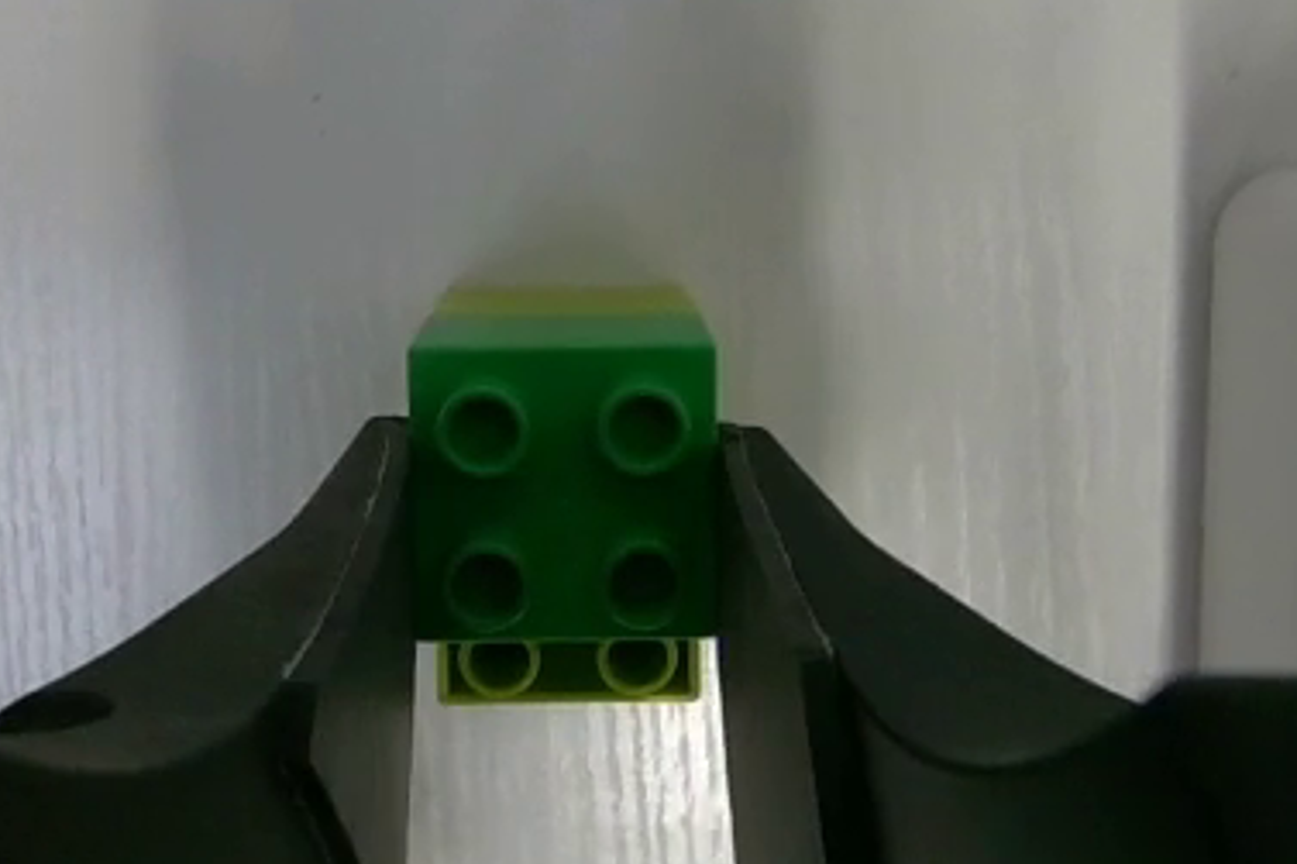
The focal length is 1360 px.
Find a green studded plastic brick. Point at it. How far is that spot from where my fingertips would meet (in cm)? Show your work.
Where the fingertips would meet: pixel (570, 465), depth ≈ 14.9 cm
Green studded plastic brick: pixel (645, 666), depth ≈ 15.0 cm
Forward = object depth - fingertip depth = 15.0 - 14.9 = 0.1 cm
Right of the fingertips ≈ 0.8 cm
Down from the fingertips ≈ 2.2 cm
Distance = √(forward² + right² + down²) = √(0.1² + 0.8² + 2.2²) = 2.3 cm
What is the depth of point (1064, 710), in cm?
7.3
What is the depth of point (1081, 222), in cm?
17.4
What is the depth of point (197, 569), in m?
0.18
